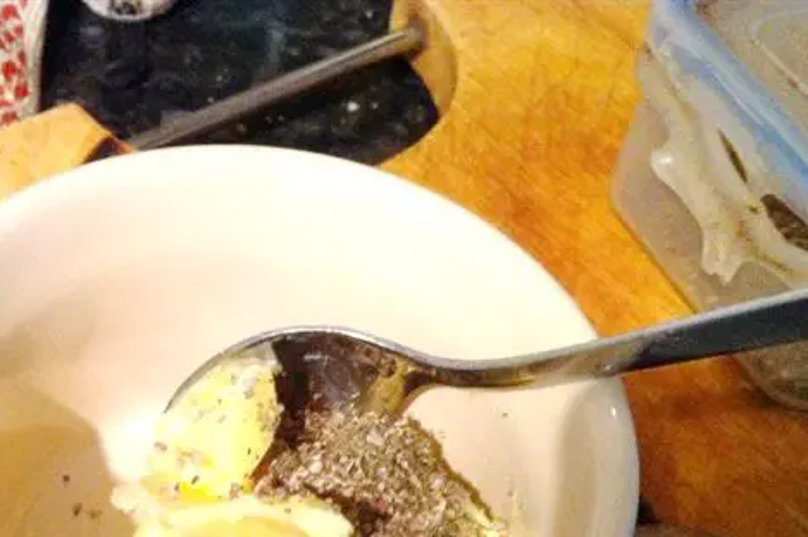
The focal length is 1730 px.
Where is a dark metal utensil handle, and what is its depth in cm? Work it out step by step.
Position in the image: (281, 86)
Endpoints: (133, 148), (422, 31)
Size in the image = √((422 − 133)² + (148 − 31)²) = 312 px
Real size ≈ 7.2 cm
Depth = focal length × real size / size in the image = 1730 × 7.2 / 312 = 39.9 cm
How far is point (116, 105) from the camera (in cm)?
44.5
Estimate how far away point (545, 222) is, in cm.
34.9
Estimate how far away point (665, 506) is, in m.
0.31
